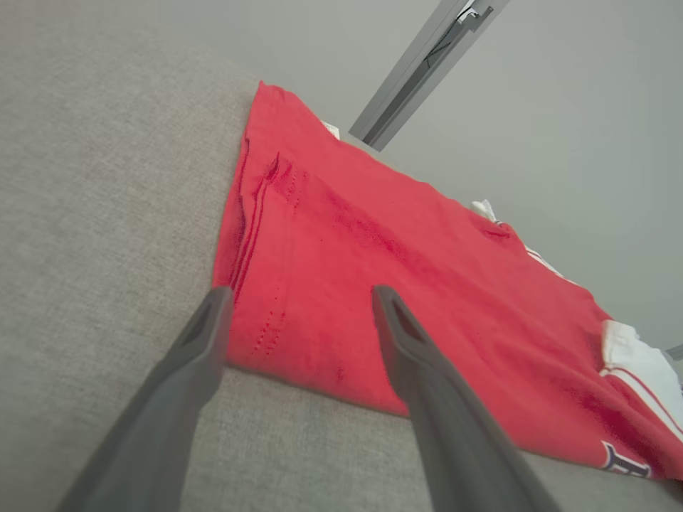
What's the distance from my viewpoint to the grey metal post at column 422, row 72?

Approx. 52.9 cm

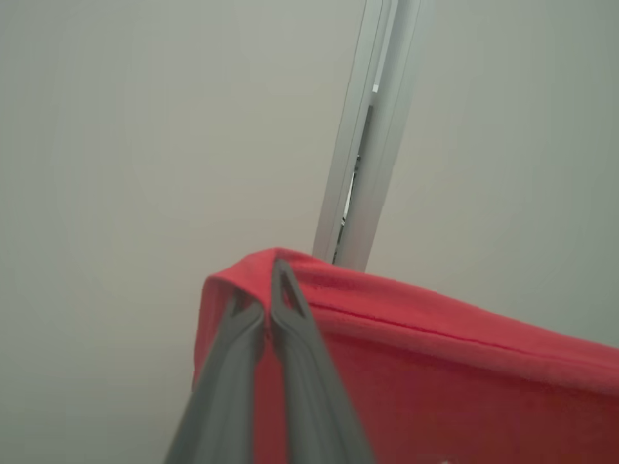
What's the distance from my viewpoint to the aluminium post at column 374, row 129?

Approx. 34.2 cm

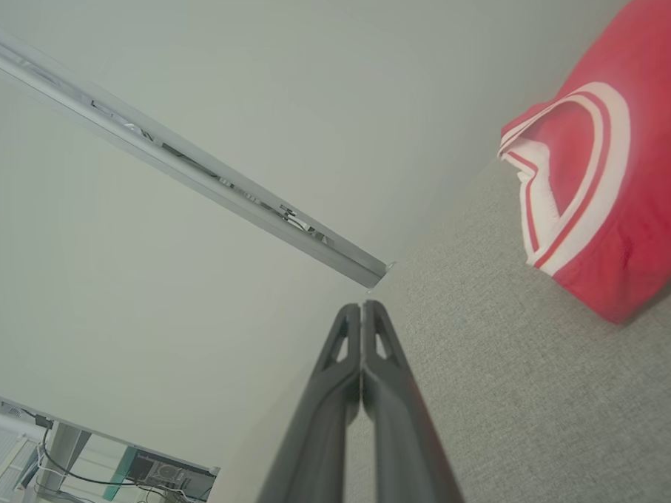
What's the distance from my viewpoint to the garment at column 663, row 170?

Approx. 15.4 cm

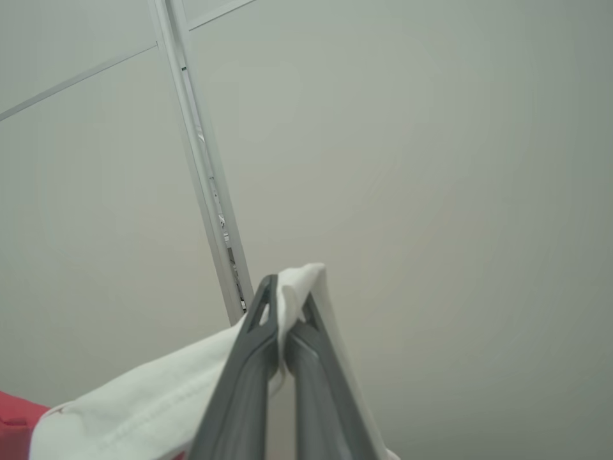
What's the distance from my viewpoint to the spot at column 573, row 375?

Approx. 62.3 cm

